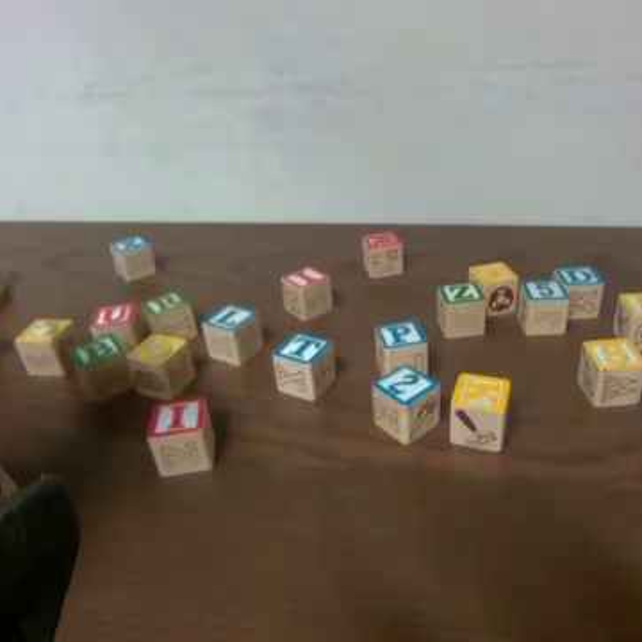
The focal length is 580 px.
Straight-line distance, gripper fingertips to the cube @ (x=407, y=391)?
About 239 mm
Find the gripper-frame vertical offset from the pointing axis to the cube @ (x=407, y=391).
Down by 105 mm
